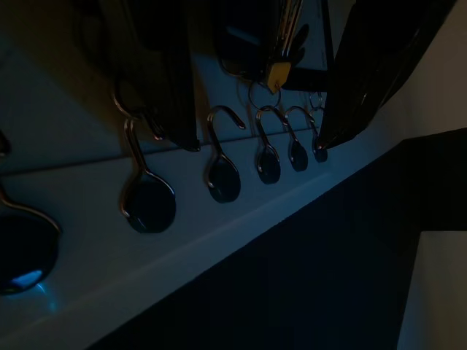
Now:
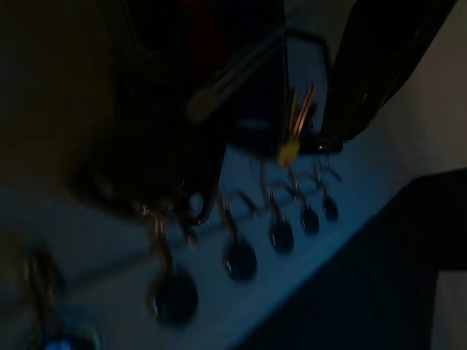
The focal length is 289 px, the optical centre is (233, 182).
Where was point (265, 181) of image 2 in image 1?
[253, 107]
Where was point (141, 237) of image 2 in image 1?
[113, 136]
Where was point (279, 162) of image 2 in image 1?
[268, 83]
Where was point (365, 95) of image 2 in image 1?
on the gripper
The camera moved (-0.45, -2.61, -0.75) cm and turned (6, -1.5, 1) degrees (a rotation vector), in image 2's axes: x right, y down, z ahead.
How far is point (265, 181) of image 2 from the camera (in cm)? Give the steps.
In image 1: (253, 107)
Lens distortion: small
Without the rotation = (253, 107) rotated by (-6, 1.5, -1) degrees = (259, 138)
Parallax in y = 138 - 181 = -43 px
Pixels from centre = 138 - 182 = -44 px
Depth = (focal length × move down - pixels from centre × move ahead) / parallax = (289 × (-2.61) - (-44) × (-0.75)) / (-43) = (-754.29 - 33) / (-43) = -787.29 / (-43) = 18.3 cm
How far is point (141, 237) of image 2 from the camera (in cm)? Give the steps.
In image 1: (113, 136)
Lens distortion: small
Without the rotation = (113, 136) rotated by (-6, 1.5, -1) degrees = (122, 169)
Parallax in y = 169 - 237 = -68 px
Pixels from centre = 169 - 182 = -13 px
Depth = (focal length × move down - pixels from centre × move ahead) / parallax = (289 × (-2.61) - (-13) × (-0.75)) / (-68) = (-754.29 - 9.75) / (-68) = -764.04 / (-68) = 11.2 cm
